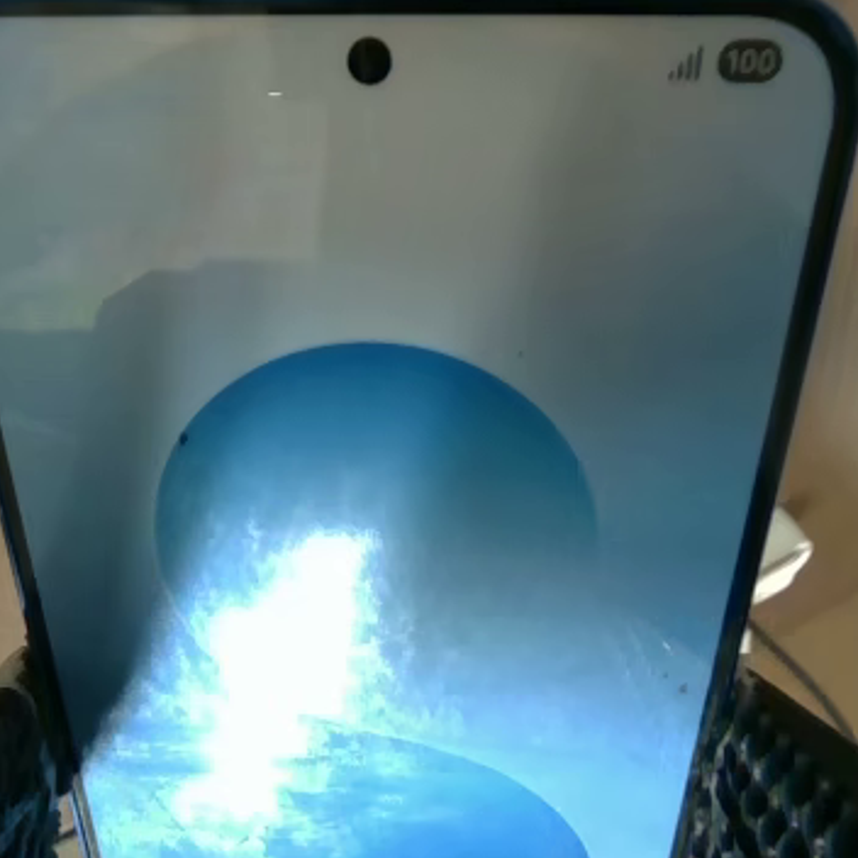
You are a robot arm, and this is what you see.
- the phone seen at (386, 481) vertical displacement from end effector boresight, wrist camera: 3.5 centimeters up.
